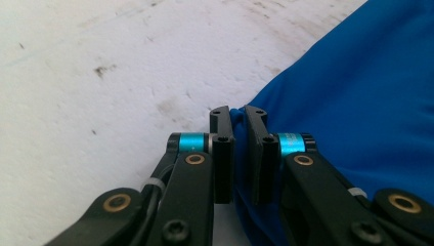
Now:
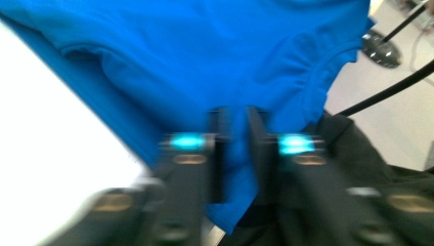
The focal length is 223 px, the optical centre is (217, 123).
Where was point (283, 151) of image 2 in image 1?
moved
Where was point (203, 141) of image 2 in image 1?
moved
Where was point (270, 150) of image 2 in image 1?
on the gripper
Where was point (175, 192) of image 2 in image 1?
on the gripper
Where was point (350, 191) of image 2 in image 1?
on the gripper
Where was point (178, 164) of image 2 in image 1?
on the gripper
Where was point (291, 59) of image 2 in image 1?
out of view
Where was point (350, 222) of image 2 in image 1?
on the gripper
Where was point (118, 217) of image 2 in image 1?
on the gripper
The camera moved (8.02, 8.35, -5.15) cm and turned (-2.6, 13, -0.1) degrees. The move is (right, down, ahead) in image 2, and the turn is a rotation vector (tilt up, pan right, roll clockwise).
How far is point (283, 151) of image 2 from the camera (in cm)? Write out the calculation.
Same point in image 1: it moved, so can't triangulate
Depth by eye ≈ 7.6 cm
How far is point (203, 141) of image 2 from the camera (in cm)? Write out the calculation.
Same point in image 1: it moved, so can't triangulate
Depth by eye ≈ 7.9 cm
